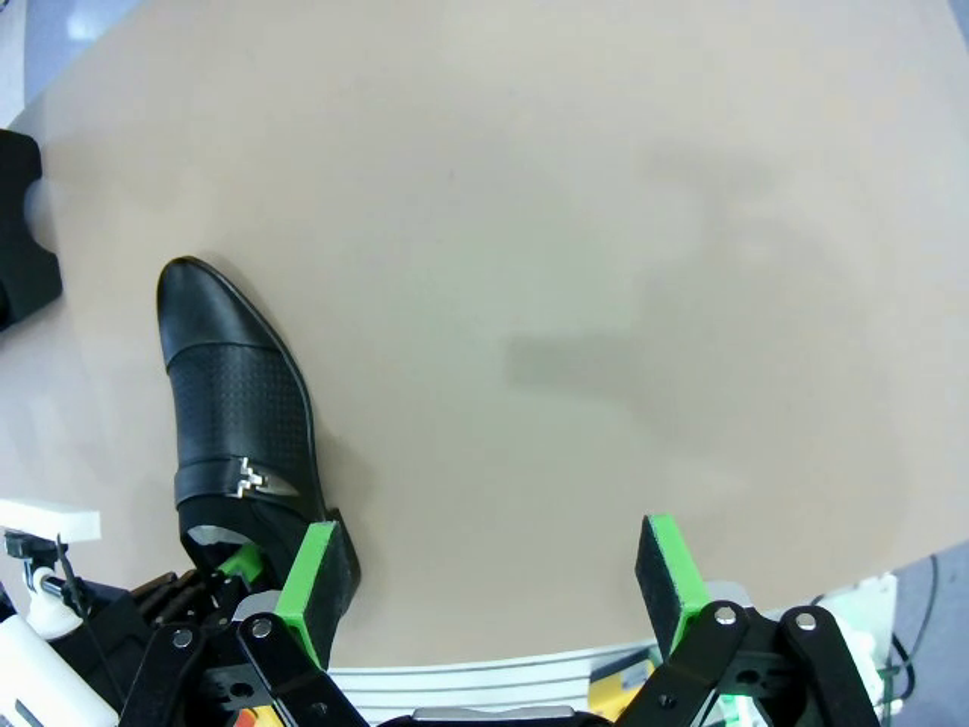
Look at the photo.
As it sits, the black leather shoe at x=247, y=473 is 0.09 m tall.
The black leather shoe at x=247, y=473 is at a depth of 0.30 m.
